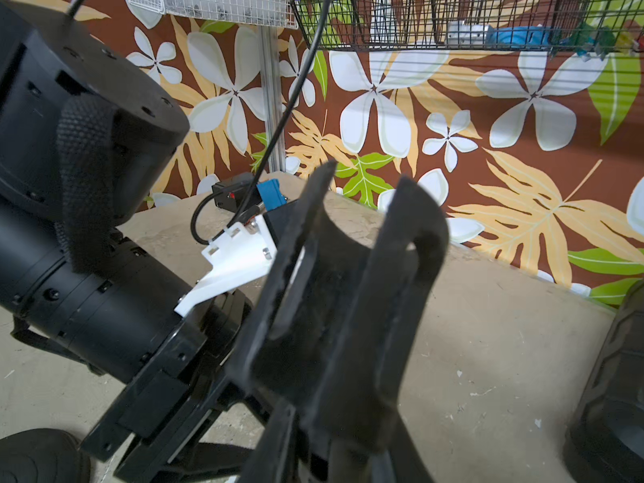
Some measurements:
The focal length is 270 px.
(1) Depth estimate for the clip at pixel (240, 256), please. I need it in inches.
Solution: 6.3 inches
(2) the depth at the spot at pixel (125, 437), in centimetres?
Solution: 11.8 centimetres
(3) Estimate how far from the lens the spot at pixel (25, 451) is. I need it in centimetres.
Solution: 21.7 centimetres
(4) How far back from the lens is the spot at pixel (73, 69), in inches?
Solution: 3.9 inches
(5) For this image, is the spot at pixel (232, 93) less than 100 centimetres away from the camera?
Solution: yes
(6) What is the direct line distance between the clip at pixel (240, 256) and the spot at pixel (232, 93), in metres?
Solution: 0.653 metres
